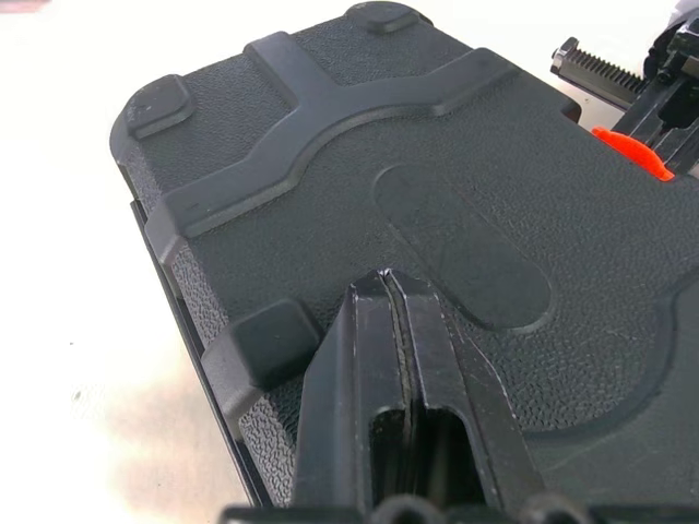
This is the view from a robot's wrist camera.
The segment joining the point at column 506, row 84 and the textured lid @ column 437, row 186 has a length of 55 millimetres.
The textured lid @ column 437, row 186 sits 126 millimetres from the camera.
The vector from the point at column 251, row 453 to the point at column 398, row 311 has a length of 53 millimetres.
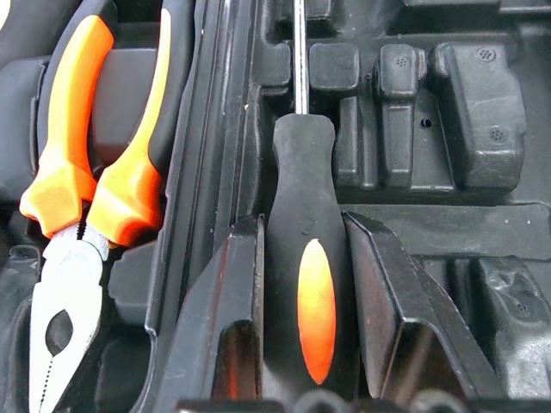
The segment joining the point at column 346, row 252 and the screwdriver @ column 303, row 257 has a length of 12 millimetres.
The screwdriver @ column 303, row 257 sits 80 millimetres from the camera.
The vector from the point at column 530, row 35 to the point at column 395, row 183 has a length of 79 millimetres.
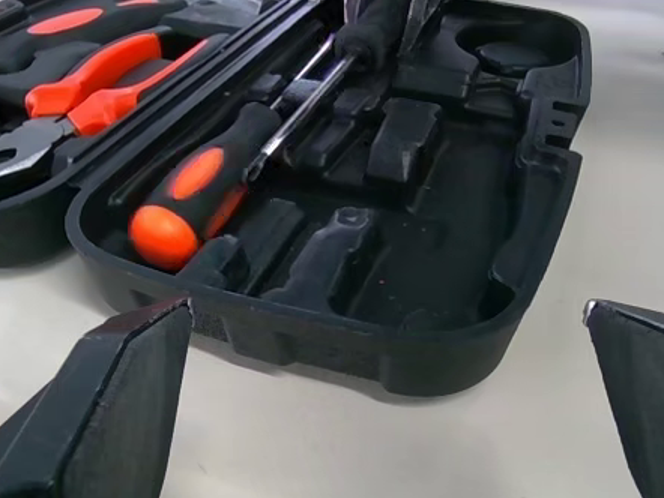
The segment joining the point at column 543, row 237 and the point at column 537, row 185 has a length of 32 millimetres.
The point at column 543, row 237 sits 167 millimetres from the camera.
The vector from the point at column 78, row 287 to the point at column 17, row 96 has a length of 105 millimetres.
